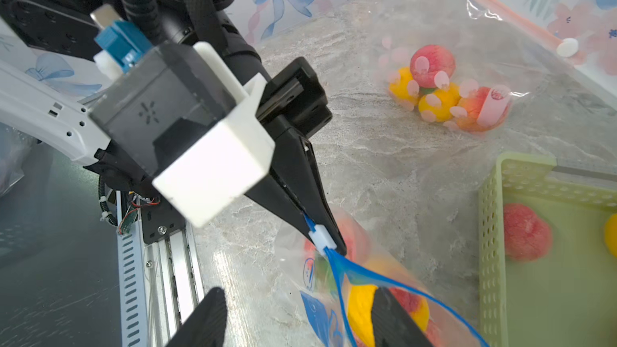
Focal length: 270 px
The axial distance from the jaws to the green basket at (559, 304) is 15.9 centimeters.
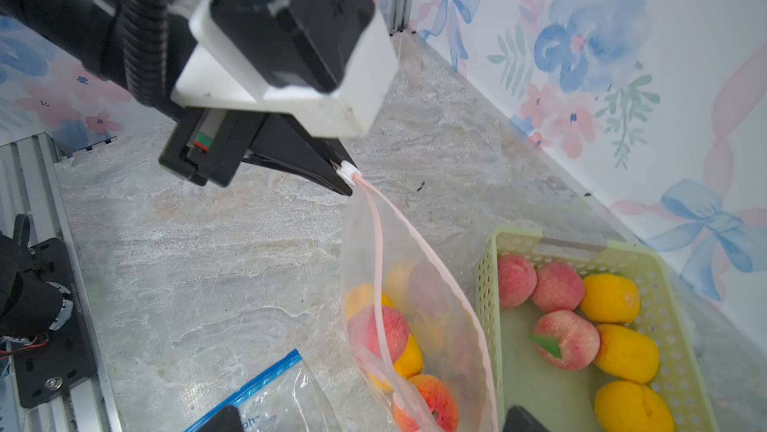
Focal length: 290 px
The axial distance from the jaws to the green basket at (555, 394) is 19.5 centimeters.
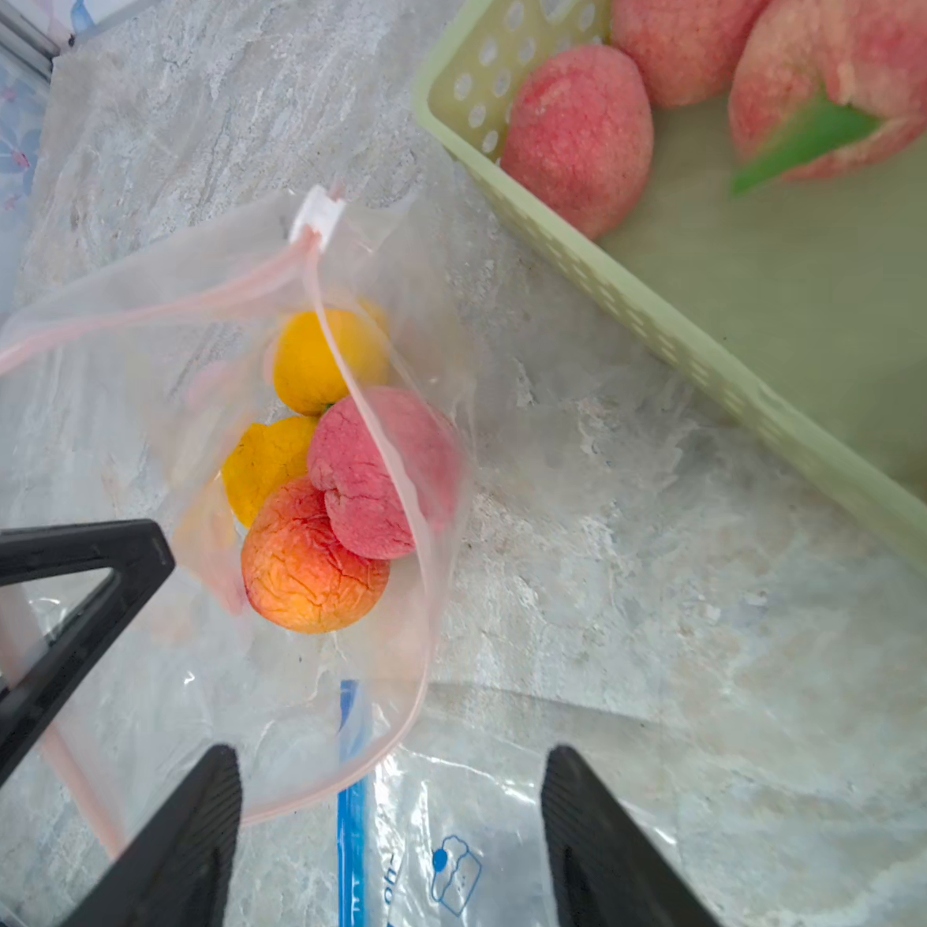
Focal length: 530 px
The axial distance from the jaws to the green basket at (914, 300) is 14.3 centimeters.
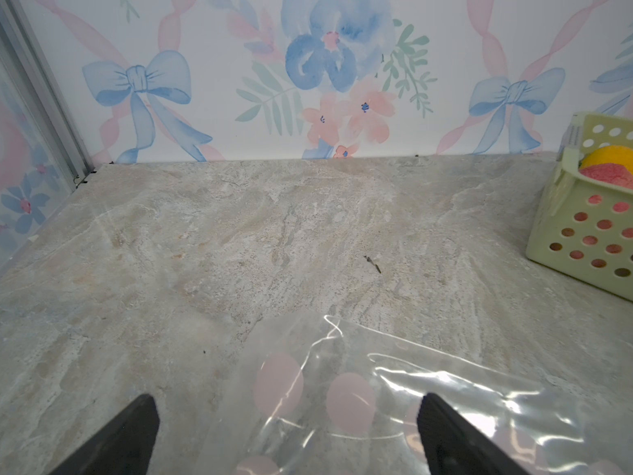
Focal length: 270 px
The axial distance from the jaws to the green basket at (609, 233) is 13.4 centimeters.
